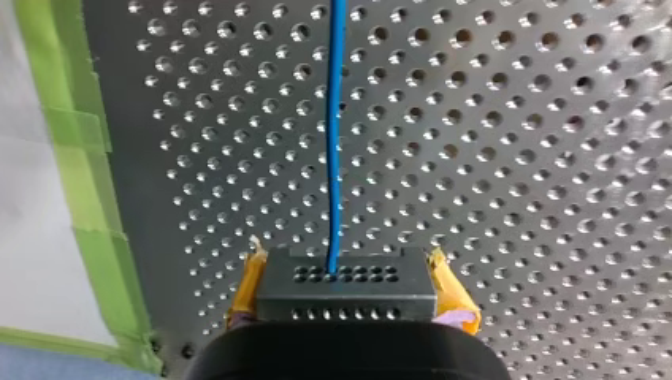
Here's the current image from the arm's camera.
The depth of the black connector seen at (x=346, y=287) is 11.2 centimetres.
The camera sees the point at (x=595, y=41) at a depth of 22.4 centimetres.
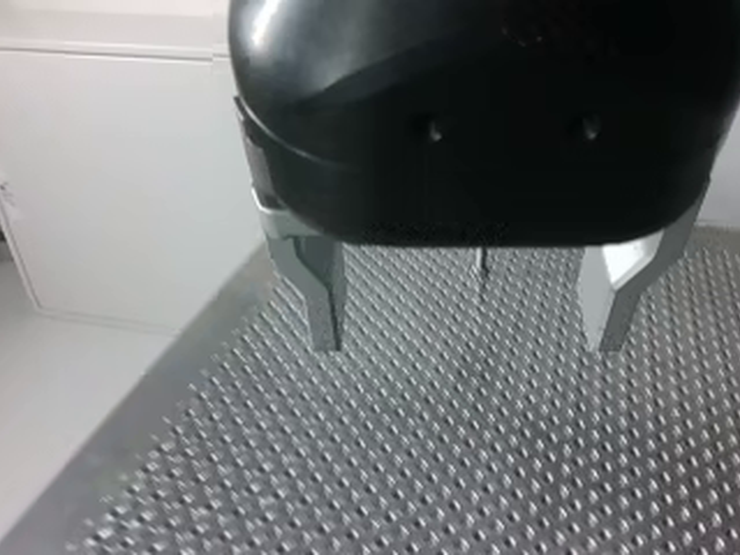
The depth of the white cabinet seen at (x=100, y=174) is 161.8 centimetres.
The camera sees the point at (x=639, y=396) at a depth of 55.6 centimetres.
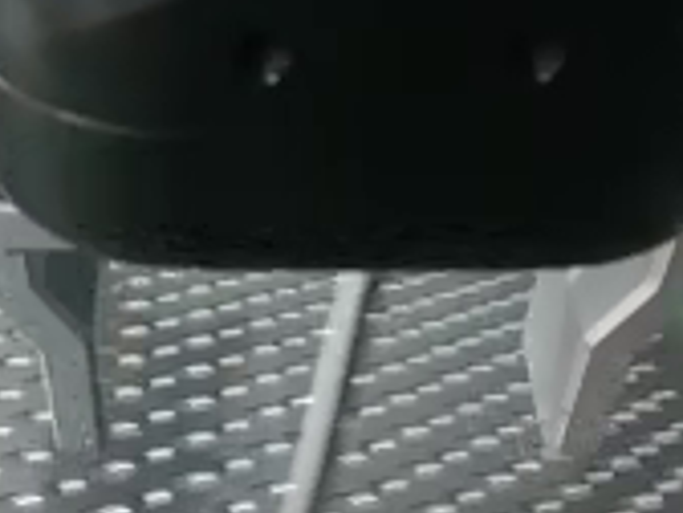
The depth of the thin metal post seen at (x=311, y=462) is 24.3 centimetres.
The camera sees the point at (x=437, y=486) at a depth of 31.4 centimetres.
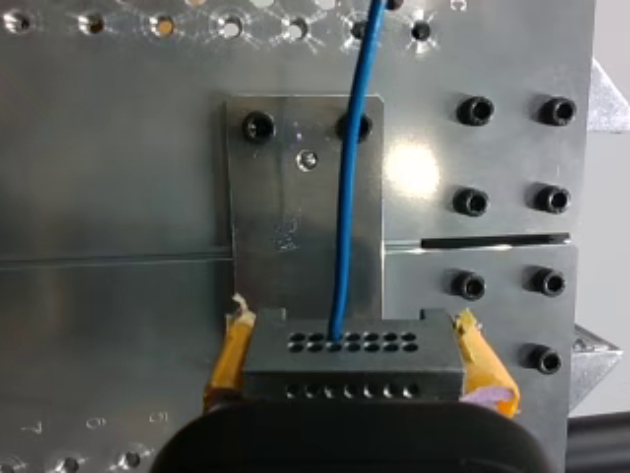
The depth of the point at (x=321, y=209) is 19.2 centimetres.
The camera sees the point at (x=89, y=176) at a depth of 18.5 centimetres.
